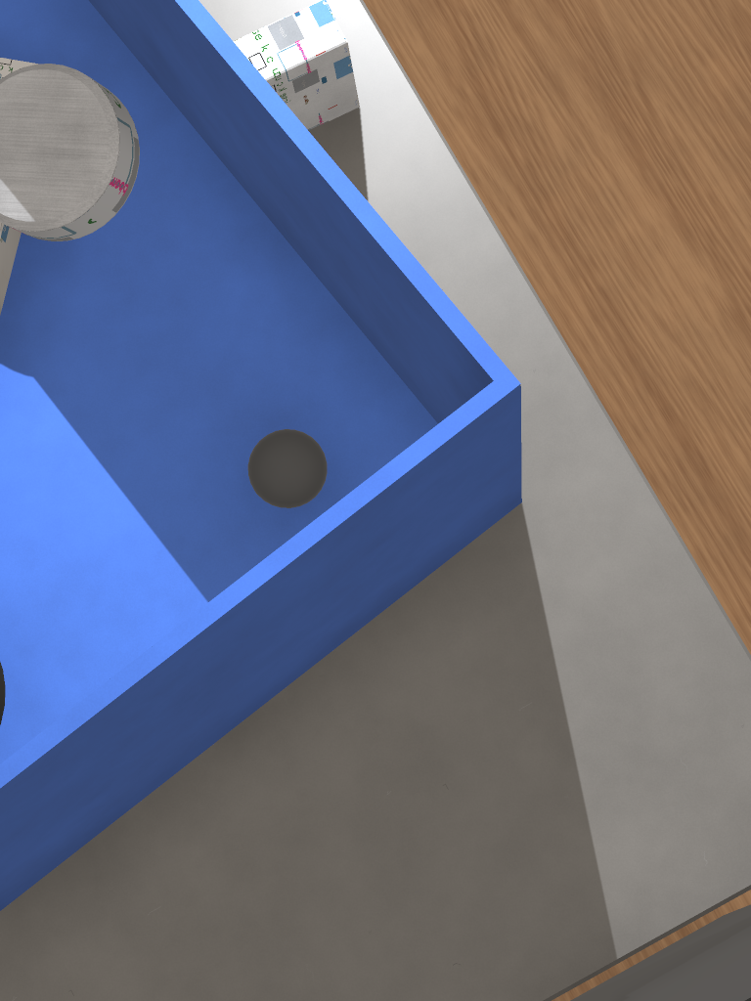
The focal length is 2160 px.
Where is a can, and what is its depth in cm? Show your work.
Location: (63, 152)
Edges: (69, 67), (69, 239)
Span in pixels = 239 - 67 = 172 px
Actual span ≈ 8.5 cm
Depth = focal length × actual span / span in pixels = 2160 × 8.5 / 172 = 106.7 cm
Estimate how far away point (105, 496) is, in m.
1.113
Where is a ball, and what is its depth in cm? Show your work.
Location: (287, 468)
Edges: (259, 441), (315, 496)
Span in pixels = √((315 - 259)² + (496 - 441)²) = 78 px
Actual span ≈ 3.9 cm
Depth = focal length × actual span / span in pixels = 2160 × 3.9 / 78 = 108.0 cm
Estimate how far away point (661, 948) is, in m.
1.939
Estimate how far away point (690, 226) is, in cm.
208.7
